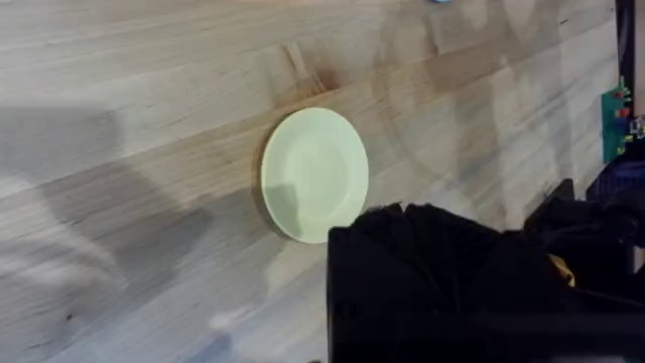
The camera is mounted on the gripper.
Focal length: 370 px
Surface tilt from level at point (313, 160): 2 degrees
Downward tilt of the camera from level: 51 degrees
